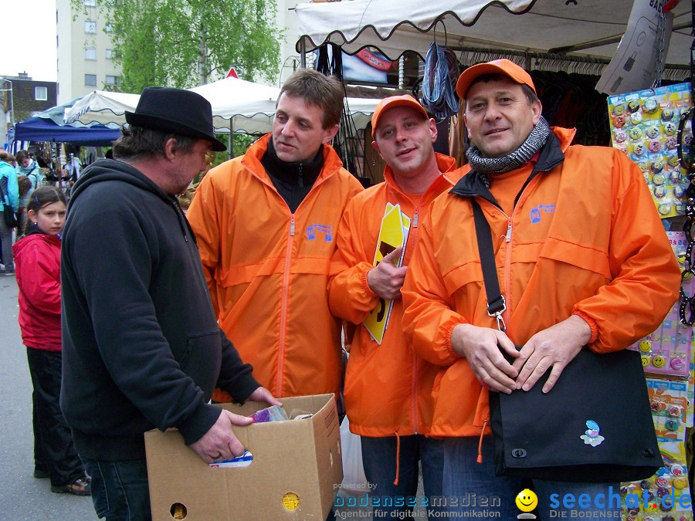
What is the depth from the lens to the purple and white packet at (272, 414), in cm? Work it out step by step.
Edges: (250, 416), (286, 413)
True size across the view ≈ 12.7 cm
Size in the image = sqrt((286 - 250)^2 + (416 - 413)^2) = 36 px
Focal length ≈ 590 px
Distance from the camera = focal length * true size / size in the image = 590 * 12.7 / 36 = 208.1 cm
